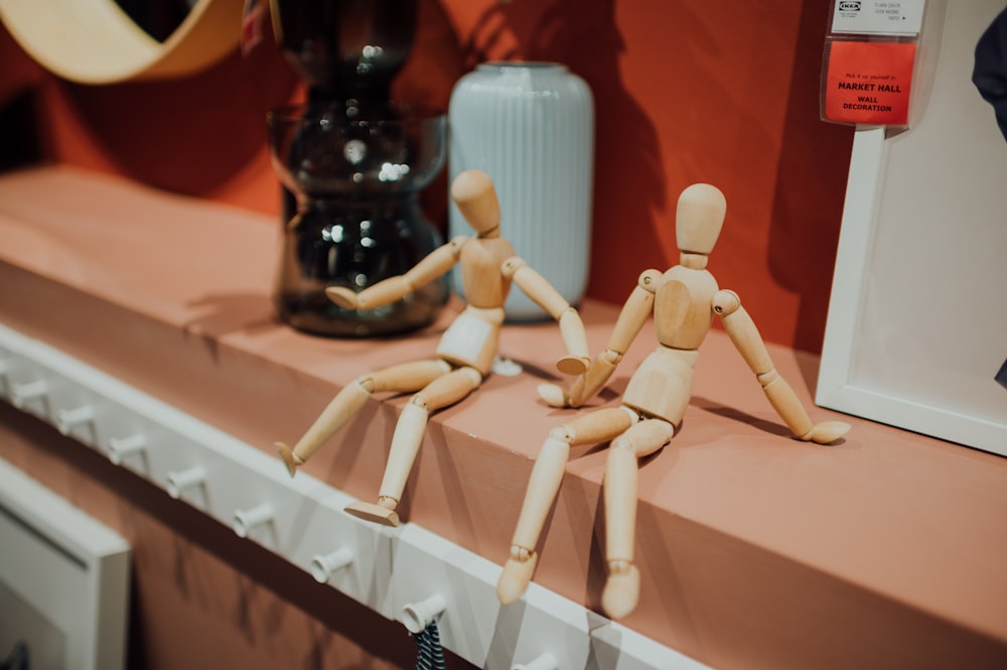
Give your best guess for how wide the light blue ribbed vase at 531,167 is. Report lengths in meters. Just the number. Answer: 0.110
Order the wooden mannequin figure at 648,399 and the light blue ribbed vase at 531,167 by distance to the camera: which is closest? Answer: wooden mannequin figure
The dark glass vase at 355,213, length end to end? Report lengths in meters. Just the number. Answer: 0.169
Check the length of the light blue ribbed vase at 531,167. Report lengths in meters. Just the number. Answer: 0.196
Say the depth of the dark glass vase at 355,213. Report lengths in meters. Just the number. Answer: 1.065
